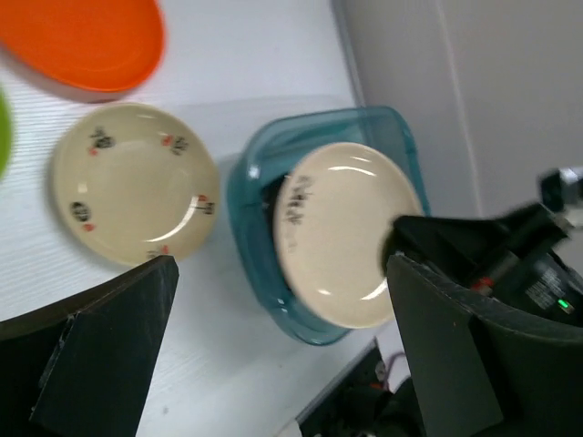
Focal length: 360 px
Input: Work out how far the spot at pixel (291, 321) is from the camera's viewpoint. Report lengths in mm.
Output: 351 mm
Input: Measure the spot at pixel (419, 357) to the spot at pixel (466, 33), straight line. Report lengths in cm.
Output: 58.2 cm
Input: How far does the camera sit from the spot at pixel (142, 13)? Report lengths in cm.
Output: 34.2 cm
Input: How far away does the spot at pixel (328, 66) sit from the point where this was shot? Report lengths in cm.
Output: 56.9 cm
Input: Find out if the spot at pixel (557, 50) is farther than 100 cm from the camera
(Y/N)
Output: N
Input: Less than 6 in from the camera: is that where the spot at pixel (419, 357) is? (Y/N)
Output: Y
